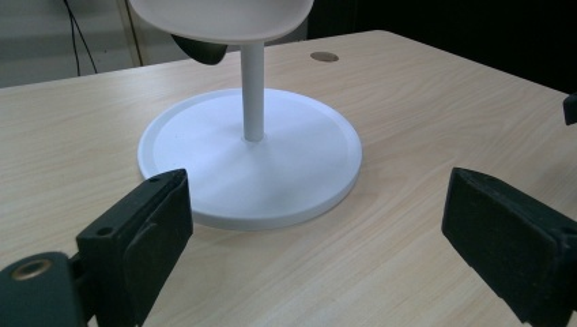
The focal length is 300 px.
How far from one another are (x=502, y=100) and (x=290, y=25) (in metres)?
0.418

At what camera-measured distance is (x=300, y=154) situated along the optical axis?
0.273 meters

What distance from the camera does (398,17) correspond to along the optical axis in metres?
1.327

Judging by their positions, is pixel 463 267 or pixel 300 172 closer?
pixel 463 267

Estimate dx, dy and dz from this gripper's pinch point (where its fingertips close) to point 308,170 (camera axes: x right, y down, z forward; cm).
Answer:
(0.7, -0.1, 14.2)

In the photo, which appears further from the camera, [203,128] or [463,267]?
[203,128]

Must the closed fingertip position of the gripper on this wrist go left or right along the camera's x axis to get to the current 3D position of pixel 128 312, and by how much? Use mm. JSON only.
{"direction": "left", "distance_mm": 44}

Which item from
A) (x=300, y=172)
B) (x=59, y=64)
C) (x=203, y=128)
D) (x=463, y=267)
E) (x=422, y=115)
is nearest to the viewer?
(x=463, y=267)

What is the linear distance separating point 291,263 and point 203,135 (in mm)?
154

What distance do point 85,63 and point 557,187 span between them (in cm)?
148.4

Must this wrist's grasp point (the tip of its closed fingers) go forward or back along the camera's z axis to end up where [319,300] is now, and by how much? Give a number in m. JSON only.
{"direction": "forward", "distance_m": 0.065}

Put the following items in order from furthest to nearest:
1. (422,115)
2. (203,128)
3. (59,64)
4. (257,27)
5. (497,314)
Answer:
(59,64) → (422,115) → (203,128) → (497,314) → (257,27)

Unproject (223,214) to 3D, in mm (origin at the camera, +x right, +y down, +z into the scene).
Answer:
(-47, 36, 211)

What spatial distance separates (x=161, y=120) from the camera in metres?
0.300

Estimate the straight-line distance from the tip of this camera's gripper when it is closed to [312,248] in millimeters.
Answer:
107

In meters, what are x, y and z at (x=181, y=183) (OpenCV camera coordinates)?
(-0.032, 0.006, 0.089)

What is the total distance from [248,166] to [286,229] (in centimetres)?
6.7

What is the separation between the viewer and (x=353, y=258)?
0.667 feet

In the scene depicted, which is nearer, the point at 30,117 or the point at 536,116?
the point at 30,117

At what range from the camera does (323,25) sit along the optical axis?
143.2 cm

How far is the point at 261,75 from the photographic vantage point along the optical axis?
9.70 inches

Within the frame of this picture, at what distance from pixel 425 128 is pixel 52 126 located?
40.3 centimetres

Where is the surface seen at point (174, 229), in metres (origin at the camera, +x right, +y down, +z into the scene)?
(-0.032, 0.018, 0.083)

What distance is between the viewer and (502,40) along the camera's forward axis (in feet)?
3.459

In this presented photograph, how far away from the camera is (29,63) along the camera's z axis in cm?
108.6

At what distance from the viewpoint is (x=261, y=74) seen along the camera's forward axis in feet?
0.806

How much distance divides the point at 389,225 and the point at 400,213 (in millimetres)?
18
